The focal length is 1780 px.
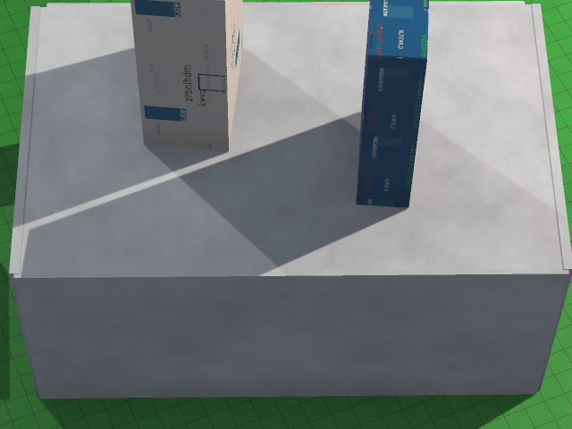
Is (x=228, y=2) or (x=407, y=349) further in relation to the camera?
(x=407, y=349)

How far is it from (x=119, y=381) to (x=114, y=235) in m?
0.153

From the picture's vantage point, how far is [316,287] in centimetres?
123.7

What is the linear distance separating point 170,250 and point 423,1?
251mm

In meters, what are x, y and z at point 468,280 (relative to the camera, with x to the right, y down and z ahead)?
(0.126, 0.045, 1.232)

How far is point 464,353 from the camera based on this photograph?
131.8 cm

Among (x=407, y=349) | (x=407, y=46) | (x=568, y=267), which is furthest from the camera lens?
(x=407, y=349)

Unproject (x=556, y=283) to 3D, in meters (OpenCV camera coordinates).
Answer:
(0.188, 0.048, 1.238)

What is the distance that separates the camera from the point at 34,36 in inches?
52.66

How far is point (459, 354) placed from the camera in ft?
4.329

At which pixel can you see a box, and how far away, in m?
(391, 100), 1.153 m

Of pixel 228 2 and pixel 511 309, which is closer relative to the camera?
pixel 228 2

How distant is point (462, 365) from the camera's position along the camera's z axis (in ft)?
4.378

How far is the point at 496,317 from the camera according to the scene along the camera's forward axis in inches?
50.22

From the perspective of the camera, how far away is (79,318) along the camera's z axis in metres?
1.267

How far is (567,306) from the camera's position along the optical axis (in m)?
1.418

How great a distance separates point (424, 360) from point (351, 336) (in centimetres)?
6.7

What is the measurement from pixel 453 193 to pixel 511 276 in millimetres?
77
